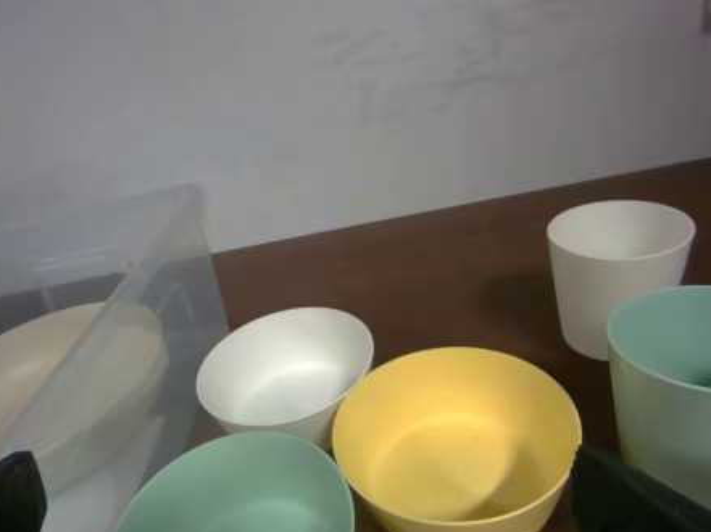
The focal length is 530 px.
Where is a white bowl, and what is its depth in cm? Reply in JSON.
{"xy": [278, 373], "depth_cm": 40.2}
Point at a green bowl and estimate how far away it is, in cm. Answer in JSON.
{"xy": [239, 516], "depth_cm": 29.6}
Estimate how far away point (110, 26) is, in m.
0.536
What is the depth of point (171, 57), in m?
0.546
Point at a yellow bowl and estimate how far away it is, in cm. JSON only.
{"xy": [457, 424], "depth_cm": 31.7}
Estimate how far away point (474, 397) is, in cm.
31.3
